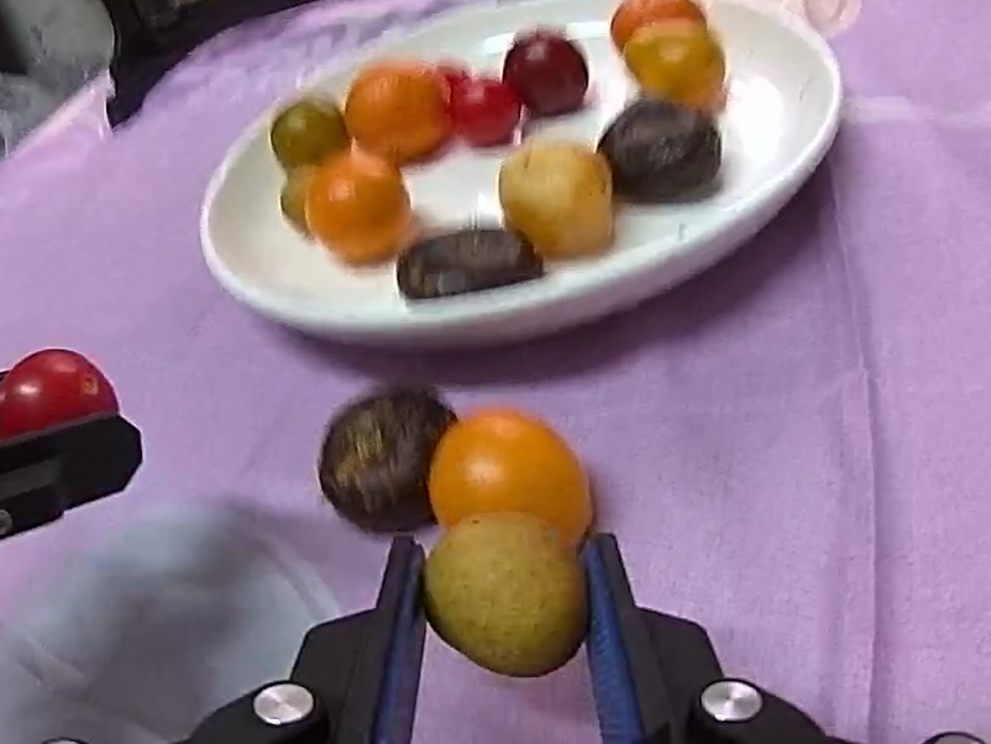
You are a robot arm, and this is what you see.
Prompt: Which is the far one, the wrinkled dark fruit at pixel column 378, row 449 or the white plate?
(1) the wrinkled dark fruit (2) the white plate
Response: (2)

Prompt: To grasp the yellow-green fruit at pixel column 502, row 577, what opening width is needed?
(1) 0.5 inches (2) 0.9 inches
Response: (2)

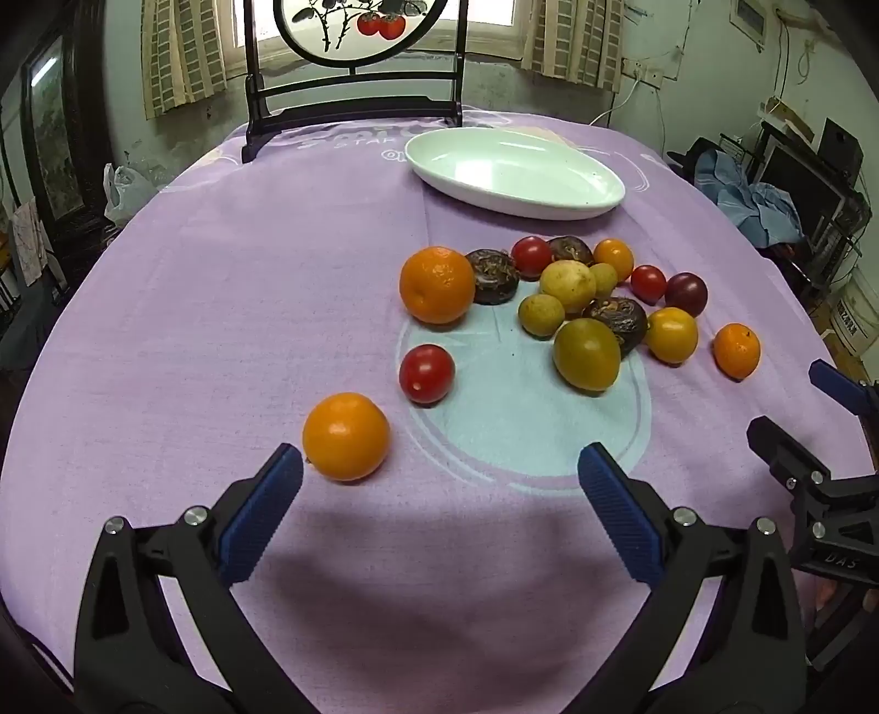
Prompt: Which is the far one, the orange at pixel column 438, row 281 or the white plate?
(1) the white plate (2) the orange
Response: (1)

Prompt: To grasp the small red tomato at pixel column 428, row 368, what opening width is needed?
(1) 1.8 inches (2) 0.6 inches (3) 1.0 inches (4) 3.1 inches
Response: (3)

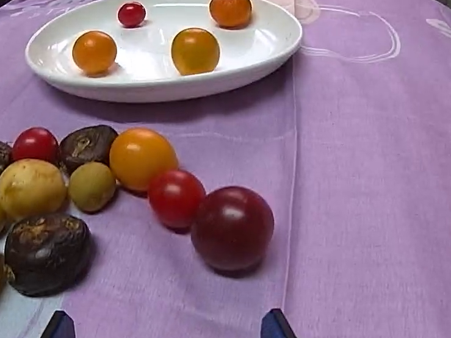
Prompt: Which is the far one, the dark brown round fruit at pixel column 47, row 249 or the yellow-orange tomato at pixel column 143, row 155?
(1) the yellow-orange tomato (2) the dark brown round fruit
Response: (1)

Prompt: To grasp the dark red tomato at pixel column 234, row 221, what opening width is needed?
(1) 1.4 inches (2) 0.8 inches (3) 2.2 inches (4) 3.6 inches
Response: (1)

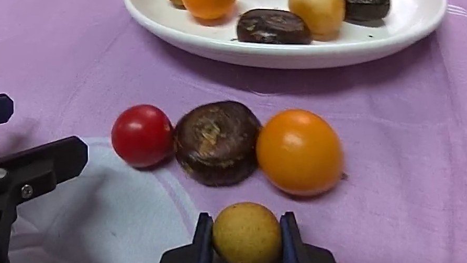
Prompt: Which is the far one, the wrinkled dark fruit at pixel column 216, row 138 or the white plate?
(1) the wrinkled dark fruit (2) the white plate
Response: (2)

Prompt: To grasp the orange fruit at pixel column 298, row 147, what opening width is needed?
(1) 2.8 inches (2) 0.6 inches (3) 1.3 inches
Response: (3)

